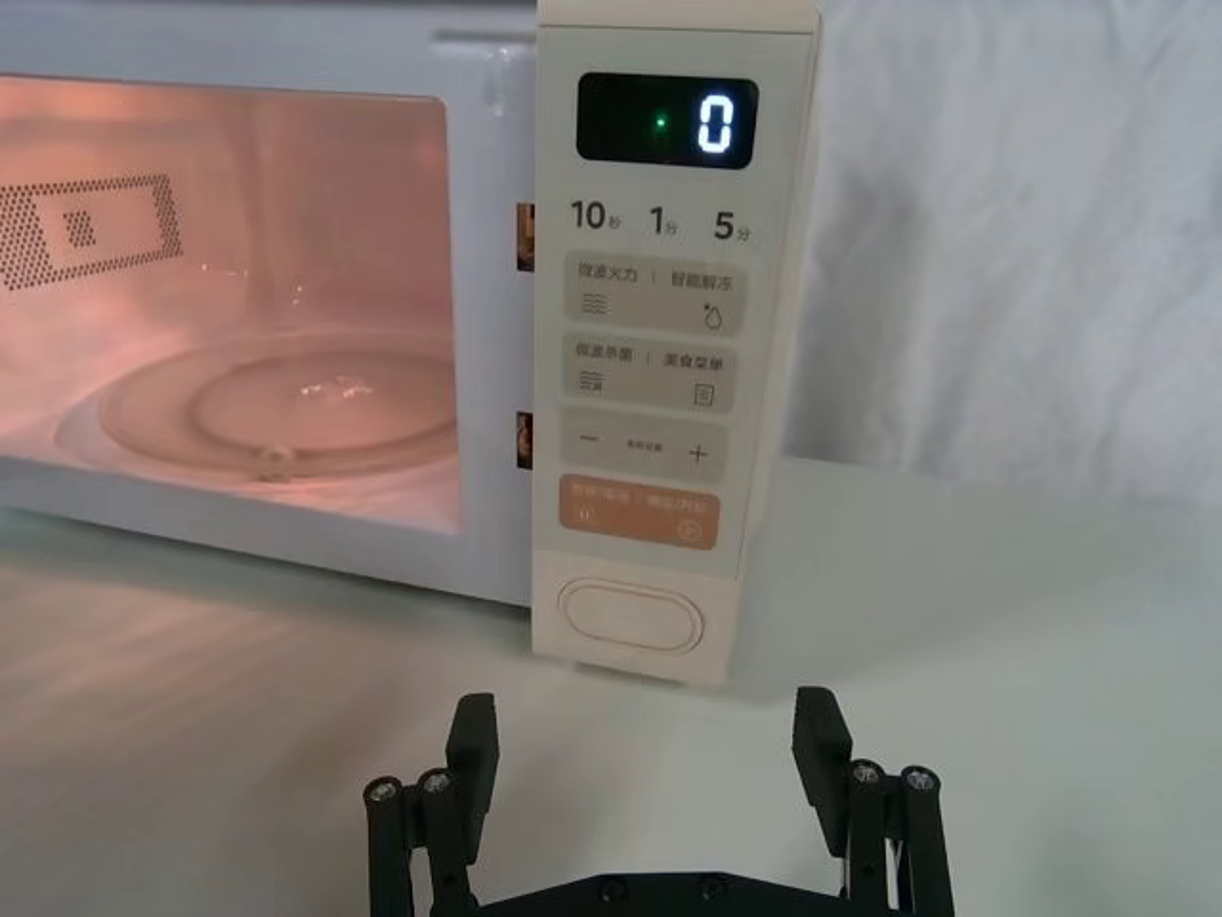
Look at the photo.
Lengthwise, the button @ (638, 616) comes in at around 6 cm.
